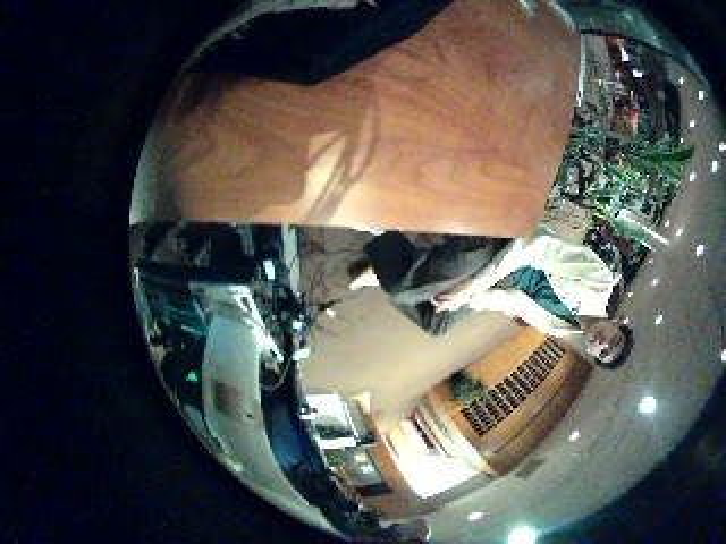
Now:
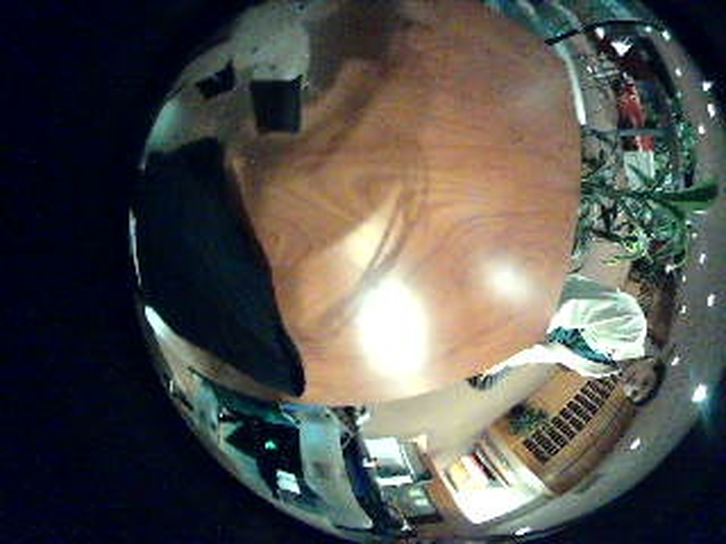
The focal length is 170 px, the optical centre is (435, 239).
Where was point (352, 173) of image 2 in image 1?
out of view
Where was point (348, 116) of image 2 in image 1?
out of view
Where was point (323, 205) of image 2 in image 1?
out of view
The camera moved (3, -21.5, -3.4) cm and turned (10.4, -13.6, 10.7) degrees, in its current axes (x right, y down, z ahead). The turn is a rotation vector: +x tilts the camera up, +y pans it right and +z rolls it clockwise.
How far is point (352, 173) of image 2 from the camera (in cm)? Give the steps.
Match in image 1: out of view, so can't triangulate
Depth by eye: about 12.0 cm
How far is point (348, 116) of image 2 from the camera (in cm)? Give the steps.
Match in image 1: out of view, so can't triangulate
Depth by eye: about 10.7 cm
